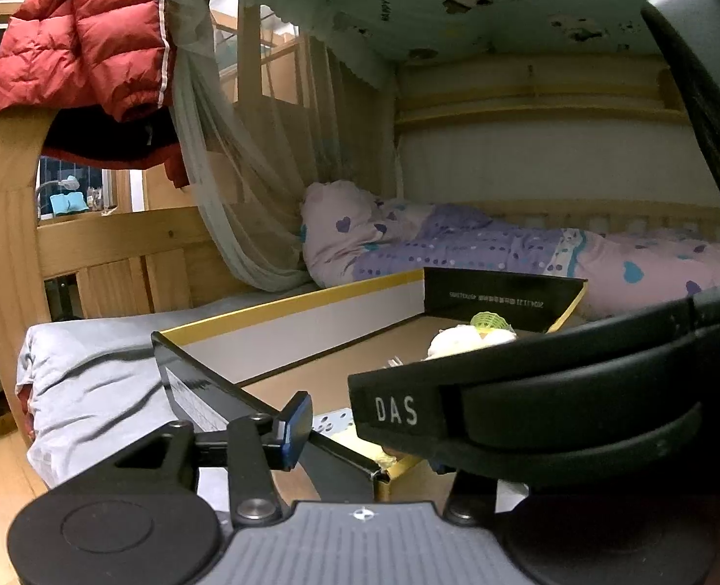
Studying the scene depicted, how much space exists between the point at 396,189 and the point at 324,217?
713 millimetres

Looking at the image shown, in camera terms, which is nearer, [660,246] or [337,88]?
[660,246]

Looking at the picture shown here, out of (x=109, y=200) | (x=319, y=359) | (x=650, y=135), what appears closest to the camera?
(x=319, y=359)

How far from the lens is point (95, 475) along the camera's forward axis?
5.8 centimetres

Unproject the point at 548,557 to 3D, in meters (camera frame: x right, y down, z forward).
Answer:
(0.029, 0.040, 0.039)

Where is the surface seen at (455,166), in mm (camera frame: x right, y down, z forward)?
(411, -551, 1475)

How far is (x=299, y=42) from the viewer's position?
3.223 ft

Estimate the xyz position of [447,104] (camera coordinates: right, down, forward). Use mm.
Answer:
(372, -817, 1393)

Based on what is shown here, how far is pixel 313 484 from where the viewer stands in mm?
166

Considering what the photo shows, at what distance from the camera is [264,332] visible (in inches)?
18.41

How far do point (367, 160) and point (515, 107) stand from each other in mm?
640

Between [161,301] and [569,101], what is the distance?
61.70 inches

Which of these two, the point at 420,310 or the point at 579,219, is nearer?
the point at 420,310

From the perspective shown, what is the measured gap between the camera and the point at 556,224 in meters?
1.342

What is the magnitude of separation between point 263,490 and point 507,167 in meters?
1.565

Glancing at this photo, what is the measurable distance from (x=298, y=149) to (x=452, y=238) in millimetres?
490

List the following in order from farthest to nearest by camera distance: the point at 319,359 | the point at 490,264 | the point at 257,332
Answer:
the point at 490,264, the point at 319,359, the point at 257,332

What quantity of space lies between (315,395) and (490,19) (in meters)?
1.221

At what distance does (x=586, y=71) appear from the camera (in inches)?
42.35

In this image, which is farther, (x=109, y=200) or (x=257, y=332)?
(x=109, y=200)

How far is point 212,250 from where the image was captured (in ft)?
2.429

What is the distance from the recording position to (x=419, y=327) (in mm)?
648

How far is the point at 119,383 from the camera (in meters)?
0.388
